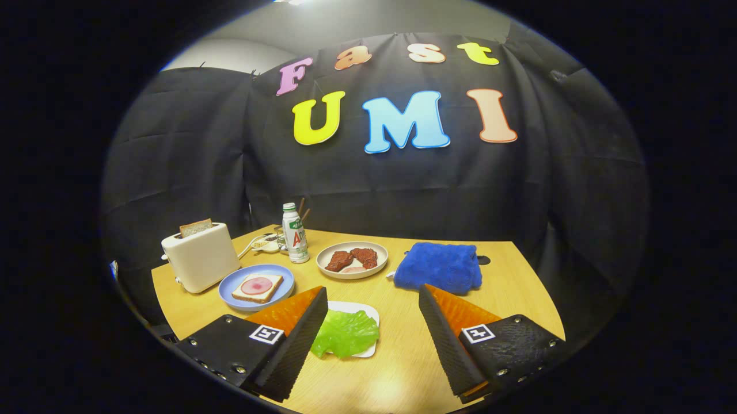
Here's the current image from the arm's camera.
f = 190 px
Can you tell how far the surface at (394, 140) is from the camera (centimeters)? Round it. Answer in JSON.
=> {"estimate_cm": 69}
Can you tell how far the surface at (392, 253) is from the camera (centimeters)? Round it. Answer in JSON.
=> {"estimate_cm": 57}
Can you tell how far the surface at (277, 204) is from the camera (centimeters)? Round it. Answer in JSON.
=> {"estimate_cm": 92}
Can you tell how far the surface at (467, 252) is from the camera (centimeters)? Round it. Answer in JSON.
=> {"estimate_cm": 38}
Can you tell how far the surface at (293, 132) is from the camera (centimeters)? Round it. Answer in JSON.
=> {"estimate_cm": 81}
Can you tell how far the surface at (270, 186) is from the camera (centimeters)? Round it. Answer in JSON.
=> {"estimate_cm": 90}
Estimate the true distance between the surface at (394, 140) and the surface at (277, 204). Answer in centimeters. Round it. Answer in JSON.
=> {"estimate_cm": 71}
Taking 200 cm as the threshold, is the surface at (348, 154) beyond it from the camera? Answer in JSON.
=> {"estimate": false}
